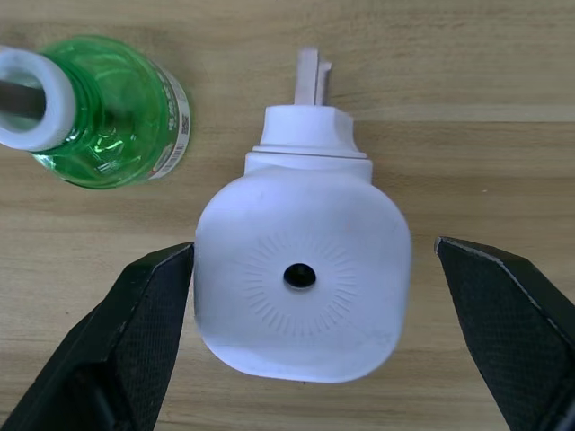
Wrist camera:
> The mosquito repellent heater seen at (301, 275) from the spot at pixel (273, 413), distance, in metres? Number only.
0.087
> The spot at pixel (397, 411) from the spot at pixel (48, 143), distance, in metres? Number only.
0.150
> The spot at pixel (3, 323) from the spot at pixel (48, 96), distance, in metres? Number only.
0.120
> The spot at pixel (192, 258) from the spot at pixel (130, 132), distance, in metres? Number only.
0.040
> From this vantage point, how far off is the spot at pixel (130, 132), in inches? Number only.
3.9
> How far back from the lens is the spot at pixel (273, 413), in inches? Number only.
5.6
